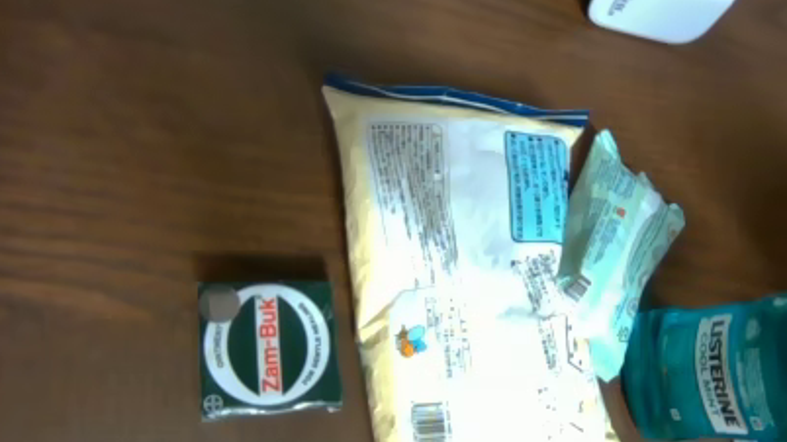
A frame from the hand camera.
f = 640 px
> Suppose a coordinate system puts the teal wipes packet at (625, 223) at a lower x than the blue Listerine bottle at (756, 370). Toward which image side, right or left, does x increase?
right
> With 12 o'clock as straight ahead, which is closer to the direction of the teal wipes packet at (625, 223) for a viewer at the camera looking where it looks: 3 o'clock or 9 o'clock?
3 o'clock
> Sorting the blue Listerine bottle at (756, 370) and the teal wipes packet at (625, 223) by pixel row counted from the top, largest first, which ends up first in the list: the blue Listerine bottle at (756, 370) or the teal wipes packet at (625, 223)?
the blue Listerine bottle
